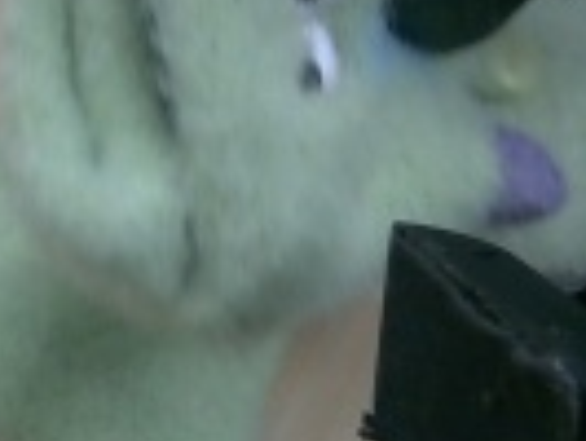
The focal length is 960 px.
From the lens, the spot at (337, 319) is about 0.208m away.
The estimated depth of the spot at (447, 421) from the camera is 0.092m.
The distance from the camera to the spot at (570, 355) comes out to 0.079m.
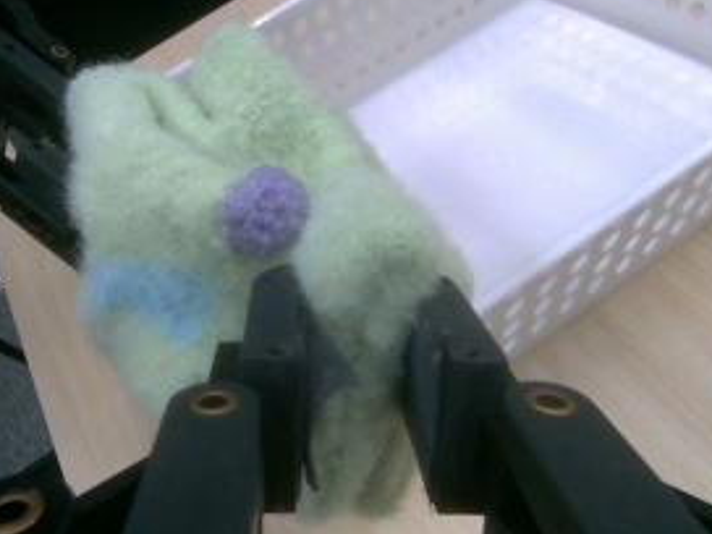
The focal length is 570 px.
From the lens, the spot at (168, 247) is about 0.090m away.
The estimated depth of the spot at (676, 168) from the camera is 0.195m.
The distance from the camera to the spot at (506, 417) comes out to 0.068m.
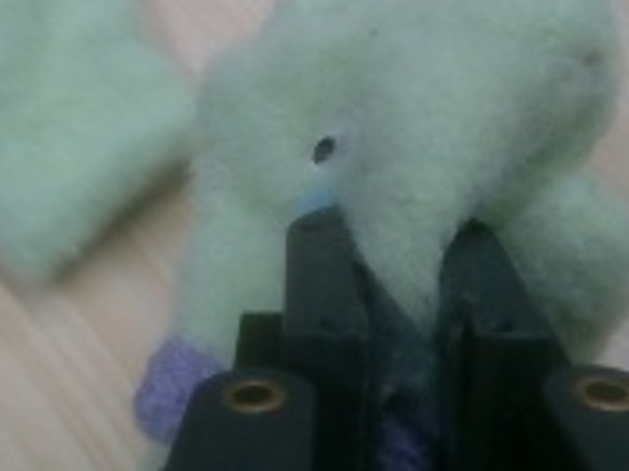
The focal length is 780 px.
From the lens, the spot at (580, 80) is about 0.094m away.
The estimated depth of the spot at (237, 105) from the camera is 0.110m.
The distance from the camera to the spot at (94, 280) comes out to 0.184m.
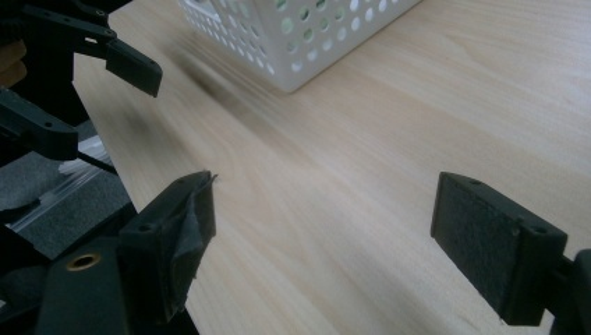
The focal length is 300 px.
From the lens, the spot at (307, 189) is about 0.183m away.
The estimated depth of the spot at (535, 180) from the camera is 0.152m.
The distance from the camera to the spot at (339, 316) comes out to 0.138m.
